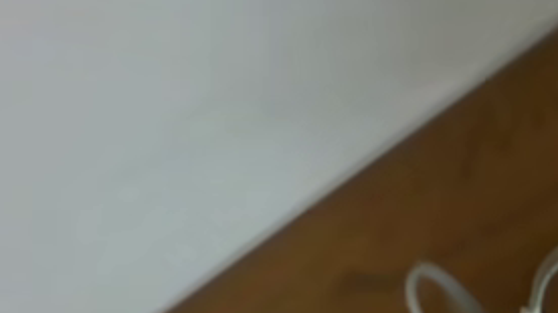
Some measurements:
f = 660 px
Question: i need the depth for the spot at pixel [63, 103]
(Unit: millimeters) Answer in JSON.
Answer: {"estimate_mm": 371}

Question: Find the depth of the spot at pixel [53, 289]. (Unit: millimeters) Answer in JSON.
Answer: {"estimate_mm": 468}

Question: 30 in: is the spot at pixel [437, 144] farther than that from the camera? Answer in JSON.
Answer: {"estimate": false}

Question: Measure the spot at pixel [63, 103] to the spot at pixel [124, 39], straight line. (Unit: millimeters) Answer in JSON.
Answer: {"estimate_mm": 48}

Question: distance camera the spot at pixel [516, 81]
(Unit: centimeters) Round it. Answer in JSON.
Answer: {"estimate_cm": 49}

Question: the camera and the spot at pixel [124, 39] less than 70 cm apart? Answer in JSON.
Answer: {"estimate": true}

